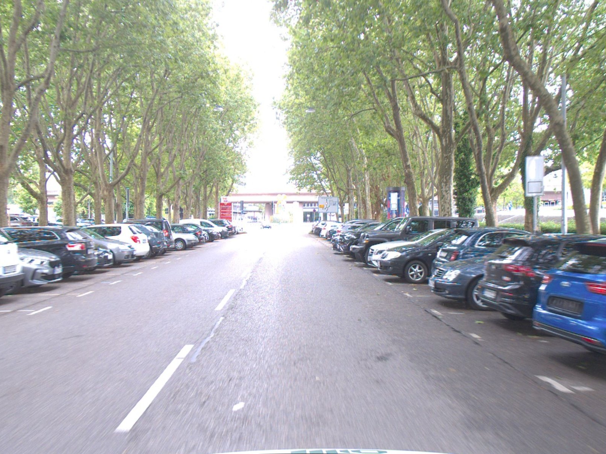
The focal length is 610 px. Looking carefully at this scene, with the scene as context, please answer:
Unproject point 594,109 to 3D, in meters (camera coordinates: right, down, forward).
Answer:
(16.38, -6.29, 34.19)

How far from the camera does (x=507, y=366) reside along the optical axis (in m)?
6.86

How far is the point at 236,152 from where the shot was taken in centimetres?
7832

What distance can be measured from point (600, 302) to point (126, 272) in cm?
1636

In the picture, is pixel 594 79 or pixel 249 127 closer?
pixel 594 79

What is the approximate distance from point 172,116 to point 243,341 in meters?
46.4

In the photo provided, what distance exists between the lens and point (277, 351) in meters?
7.47

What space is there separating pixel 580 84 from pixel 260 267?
23.8m

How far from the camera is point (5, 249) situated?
12.0m

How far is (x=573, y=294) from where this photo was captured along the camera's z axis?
673 centimetres

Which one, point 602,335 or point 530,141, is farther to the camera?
point 530,141

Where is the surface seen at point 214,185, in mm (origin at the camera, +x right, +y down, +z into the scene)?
(-11600, -5161, 79782)

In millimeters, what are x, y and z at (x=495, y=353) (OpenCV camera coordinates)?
(2367, 1480, 7505)

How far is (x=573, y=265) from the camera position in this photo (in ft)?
23.4

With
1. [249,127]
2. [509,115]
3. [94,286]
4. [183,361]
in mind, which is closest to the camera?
[183,361]

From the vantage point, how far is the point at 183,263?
76.3 feet

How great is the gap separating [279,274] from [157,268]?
17.8 feet

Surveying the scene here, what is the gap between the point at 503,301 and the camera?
914cm

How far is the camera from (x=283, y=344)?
785 centimetres

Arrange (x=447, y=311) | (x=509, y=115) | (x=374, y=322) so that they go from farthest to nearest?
(x=509, y=115) > (x=447, y=311) > (x=374, y=322)

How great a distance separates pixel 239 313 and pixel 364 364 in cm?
393

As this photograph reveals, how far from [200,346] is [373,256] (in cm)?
1198

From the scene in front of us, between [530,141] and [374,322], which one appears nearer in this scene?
[374,322]
